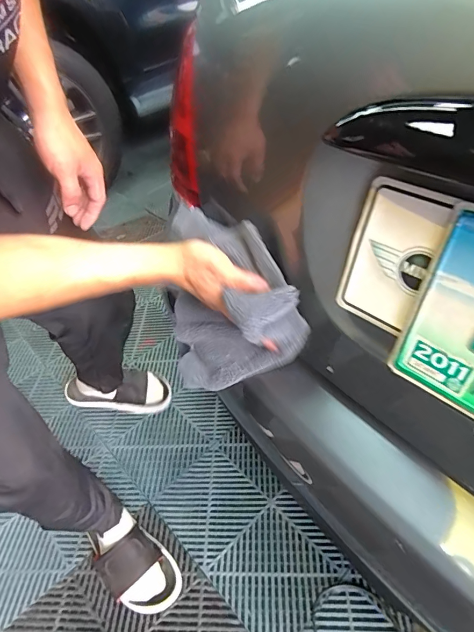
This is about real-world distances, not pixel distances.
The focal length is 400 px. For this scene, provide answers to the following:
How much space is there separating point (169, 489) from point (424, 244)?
2.754 ft

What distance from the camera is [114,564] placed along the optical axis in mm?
781

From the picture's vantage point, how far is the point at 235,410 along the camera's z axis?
2.120ft

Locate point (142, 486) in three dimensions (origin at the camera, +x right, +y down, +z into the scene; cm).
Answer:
(-22.1, 39.9, 94.5)

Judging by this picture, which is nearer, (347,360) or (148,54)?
(347,360)

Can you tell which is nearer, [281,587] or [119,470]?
[281,587]

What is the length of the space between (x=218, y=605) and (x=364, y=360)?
0.540 metres

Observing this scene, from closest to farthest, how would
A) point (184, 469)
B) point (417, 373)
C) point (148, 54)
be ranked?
point (417, 373) < point (184, 469) < point (148, 54)

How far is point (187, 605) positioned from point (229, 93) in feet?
3.128

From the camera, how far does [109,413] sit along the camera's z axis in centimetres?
108.7

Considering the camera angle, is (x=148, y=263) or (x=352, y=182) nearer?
(x=352, y=182)

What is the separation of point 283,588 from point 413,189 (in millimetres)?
787

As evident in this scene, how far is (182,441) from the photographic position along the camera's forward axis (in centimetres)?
102.1

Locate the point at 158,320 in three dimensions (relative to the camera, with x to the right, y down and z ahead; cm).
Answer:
(-25.9, 1.5, 133.0)

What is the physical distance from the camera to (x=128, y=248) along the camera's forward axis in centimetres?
43.5

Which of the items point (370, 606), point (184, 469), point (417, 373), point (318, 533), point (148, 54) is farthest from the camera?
point (148, 54)

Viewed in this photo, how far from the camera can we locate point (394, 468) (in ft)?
1.385

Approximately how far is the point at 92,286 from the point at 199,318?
20.9cm

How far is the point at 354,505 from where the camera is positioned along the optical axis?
1.601ft

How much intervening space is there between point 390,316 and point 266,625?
0.704m

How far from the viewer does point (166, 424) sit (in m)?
1.060

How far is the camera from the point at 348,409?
46.1cm

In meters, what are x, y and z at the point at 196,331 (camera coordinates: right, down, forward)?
(-0.059, 0.023, 0.595)
